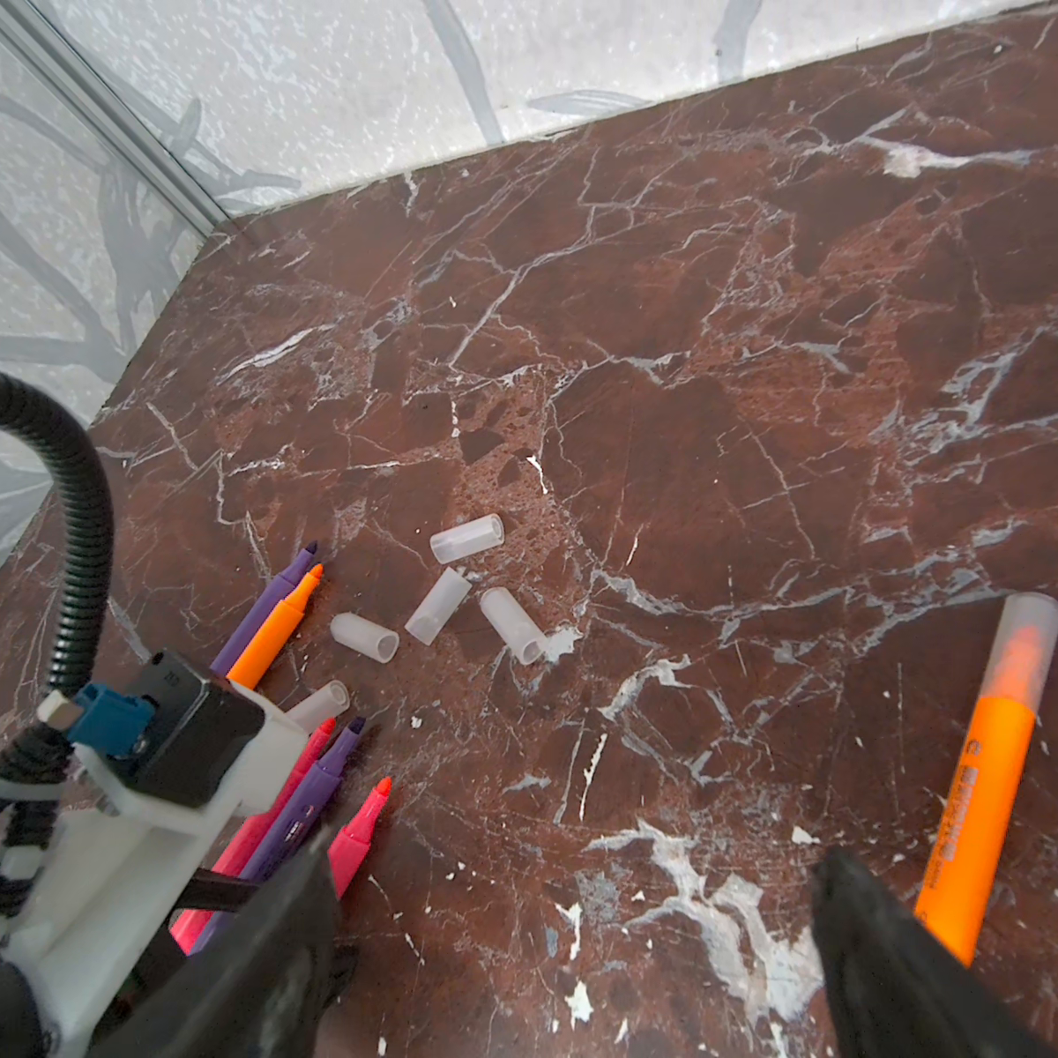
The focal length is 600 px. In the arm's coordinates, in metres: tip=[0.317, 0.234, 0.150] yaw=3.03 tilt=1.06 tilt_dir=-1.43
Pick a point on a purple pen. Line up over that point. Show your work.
Purple pen: at (295, 570)
Where the gripper would land: (725, 895)
Offset right in the image ≈ -0.222 m
Offset up in the image ≈ 0.159 m
Image right, in the arm's axes = (cos(yaw), sin(yaw)) = (cos(3.03), sin(3.03)) = (-0.994, 0.111)
Image up, in the arm's axes = (-sin(yaw), cos(yaw)) = (-0.111, -0.994)
Move = offset right × image right + offset up × image up = -0.222 × (-0.994, 0.111) + 0.159 × (-0.111, -0.994) = (0.203, -0.183) m
New position = tip + move = (0.317, 0.234) + (0.203, -0.183) = (0.520, 0.051) m
Length of the move = √(0.203² + (-0.183)²) = 0.273 m
Lined up before moving (within 0.02 m)? 0.273 ≥ 0.02, so no
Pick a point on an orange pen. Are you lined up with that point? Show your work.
Orange pen: at (959, 875)
Where the gripper would land: (725, 895)
Offset right in the image ≈ 0.071 m
Offset up in the image ≈ 0.003 m
Image right, in the arm's axes = (cos(yaw), sin(yaw)) = (cos(3.03), sin(3.03)) = (-0.994, 0.111)
Image up, in the arm's axes = (-sin(yaw), cos(yaw)) = (-0.111, -0.994)
Move = offset right × image right + offset up × image up = 0.071 × (-0.994, 0.111) + 0.003 × (-0.111, -0.994) = (-0.071, 0.005) m
New position = tip + move = (0.317, 0.234) + (-0.071, 0.005) = (0.246, 0.239) m
Length of the move = √((-0.071)² + 0.005²) = 0.071 m
Lined up (within 0.02 m)? 0.071 ≥ 0.02, so no
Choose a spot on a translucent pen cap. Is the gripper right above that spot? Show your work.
Translucent pen cap: at (1030, 622)
Where the gripper would land: (725, 895)
Offset right in the image ≈ 0.110 m
Offset up in the image ≈ 0.068 m
Image right, in the arm's axes = (cos(yaw), sin(yaw)) = (cos(3.03), sin(3.03)) = (-0.994, 0.111)
Image up, in the arm's axes = (-sin(yaw), cos(yaw)) = (-0.111, -0.994)
Move = offset right × image right + offset up × image up = 0.110 × (-0.994, 0.111) + 0.068 × (-0.111, -0.994) = (-0.117, -0.055) m
New position = tip + move = (0.317, 0.234) + (-0.117, -0.055) = (0.200, 0.179) m
Length of the move = √((-0.117)² + (-0.055)²) = 0.129 m
Lined up (within 0.02 m)? 0.129 ≥ 0.02, so no
